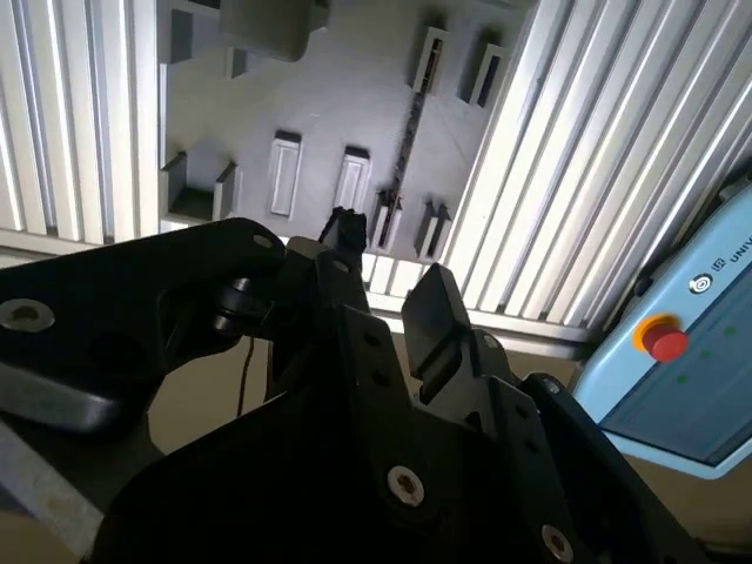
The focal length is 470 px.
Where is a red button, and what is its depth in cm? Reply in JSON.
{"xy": [664, 341], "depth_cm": 34.9}
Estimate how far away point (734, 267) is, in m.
0.342
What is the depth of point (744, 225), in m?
0.326
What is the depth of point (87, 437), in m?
0.062
